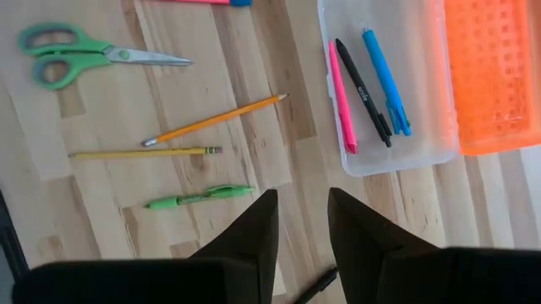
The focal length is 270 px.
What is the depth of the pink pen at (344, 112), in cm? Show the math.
Physical size ≈ 13.9 cm
Edges: (331, 40), (352, 153)
Apparent size = sqrt((352 - 331)^2 + (153 - 40)^2) = 115 px
Depth = focal length * physical size / apparent size = 270 * 13.9 / 115 = 32.6 cm
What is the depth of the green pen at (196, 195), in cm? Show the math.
Physical size ≈ 14.0 cm
Edges: (144, 204), (253, 187)
Apparent size = sqrt((253 - 144)^2 + (204 - 187)^2) = 110 px
Depth = focal length * physical size / apparent size = 270 * 14.0 / 110 = 34.4 cm
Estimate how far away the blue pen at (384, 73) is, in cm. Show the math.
Physical size ≈ 13.2 cm
Edges: (369, 28), (404, 134)
Apparent size = sqrt((404 - 369)^2 + (134 - 28)^2) = 112 px
Depth = focal length * physical size / apparent size = 270 * 13.2 / 112 = 31.8 cm
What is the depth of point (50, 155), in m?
0.34
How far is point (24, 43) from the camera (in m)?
0.32
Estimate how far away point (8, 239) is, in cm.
34.5
